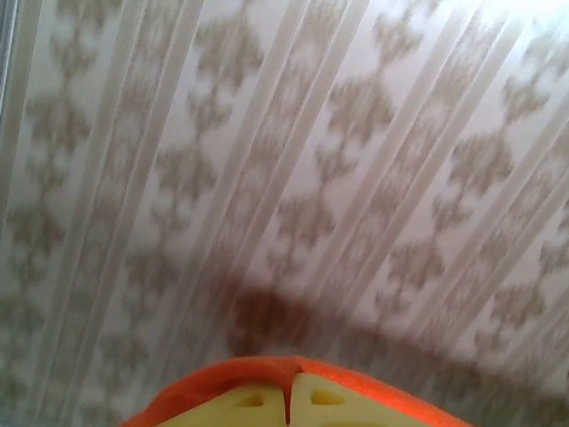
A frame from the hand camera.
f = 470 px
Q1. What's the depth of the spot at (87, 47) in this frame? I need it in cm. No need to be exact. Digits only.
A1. 46

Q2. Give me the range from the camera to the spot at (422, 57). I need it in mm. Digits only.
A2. 454

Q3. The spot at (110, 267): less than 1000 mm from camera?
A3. Yes.

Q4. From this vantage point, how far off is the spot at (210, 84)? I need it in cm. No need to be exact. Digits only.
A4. 47

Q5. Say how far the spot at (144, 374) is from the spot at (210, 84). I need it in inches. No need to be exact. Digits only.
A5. 16

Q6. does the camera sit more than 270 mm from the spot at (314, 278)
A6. Yes.

